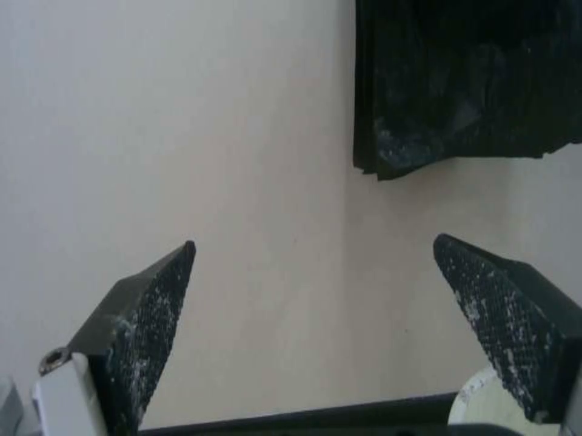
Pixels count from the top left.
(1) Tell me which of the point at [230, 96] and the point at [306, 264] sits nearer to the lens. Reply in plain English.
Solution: The point at [230, 96], I think.
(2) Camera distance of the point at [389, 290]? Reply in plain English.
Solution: It's 53.4 centimeters away.
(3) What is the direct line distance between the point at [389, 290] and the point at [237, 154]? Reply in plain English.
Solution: Roughly 32.2 centimeters.
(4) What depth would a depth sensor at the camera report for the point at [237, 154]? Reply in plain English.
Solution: 47.5 centimeters, roughly.
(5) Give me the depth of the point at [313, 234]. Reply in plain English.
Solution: About 51.0 centimeters.
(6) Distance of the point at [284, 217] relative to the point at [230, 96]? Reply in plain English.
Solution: Estimated: 16.9 centimeters.
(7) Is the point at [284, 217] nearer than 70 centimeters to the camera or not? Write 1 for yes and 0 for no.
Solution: 1
